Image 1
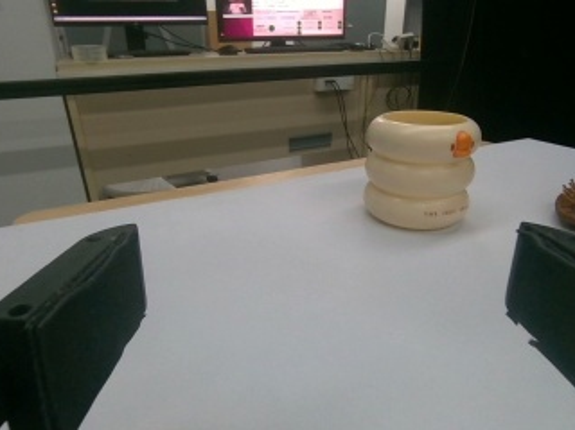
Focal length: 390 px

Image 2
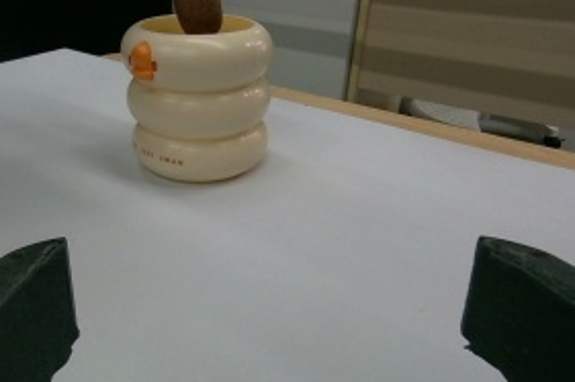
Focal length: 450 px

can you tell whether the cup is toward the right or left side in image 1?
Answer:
right
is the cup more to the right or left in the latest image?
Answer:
left
